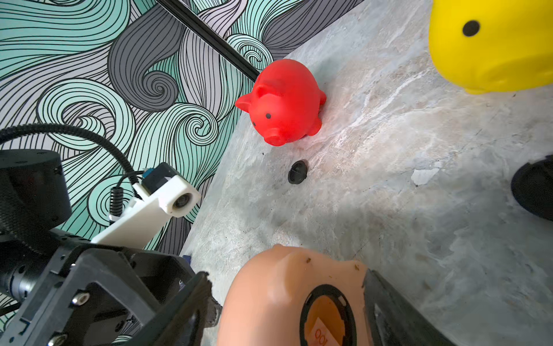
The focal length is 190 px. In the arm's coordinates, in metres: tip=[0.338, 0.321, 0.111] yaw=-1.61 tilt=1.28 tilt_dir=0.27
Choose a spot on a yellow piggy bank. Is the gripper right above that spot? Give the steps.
Yellow piggy bank: at (491, 45)
Going straight down, the gripper lands at: (381, 305)
Offset right in the image ≈ 0.128 m
Offset up in the image ≈ 0.102 m
Image right, in the arm's axes = (cos(yaw), sin(yaw)) = (cos(-1.61), sin(-1.61)) = (-0.039, -0.999)
Image up, in the arm's axes = (-sin(yaw), cos(yaw)) = (0.999, -0.039)
Move = offset right × image right + offset up × image up = 0.128 × (-0.039, -0.999) + 0.102 × (0.999, -0.039) = (0.097, -0.132) m
Goal = tip + move = (0.338, 0.321) + (0.097, -0.132) = (0.435, 0.189) m
Length of the move = √(0.097² + (-0.132)²) = 0.164 m
Lined up (within 0.02 m)? 0.164 ≥ 0.02, so no
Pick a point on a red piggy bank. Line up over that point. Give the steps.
Red piggy bank: at (284, 102)
Going straight down, the gripper lands at: (381, 305)
Offset right in the image ≈ -0.027 m
Offset up in the image ≈ 0.208 m
Image right, in the arm's axes = (cos(yaw), sin(yaw)) = (cos(-1.61), sin(-1.61)) = (-0.039, -0.999)
Image up, in the arm's axes = (-sin(yaw), cos(yaw)) = (0.999, -0.039)
Move = offset right × image right + offset up × image up = -0.027 × (-0.039, -0.999) + 0.208 × (0.999, -0.039) = (0.209, 0.019) m
Goal = tip + move = (0.338, 0.321) + (0.209, 0.019) = (0.547, 0.340) m
Length of the move = √(0.209² + 0.019²) = 0.210 m
Lined up already (within 0.02 m)? 0.210 ≥ 0.02, so no
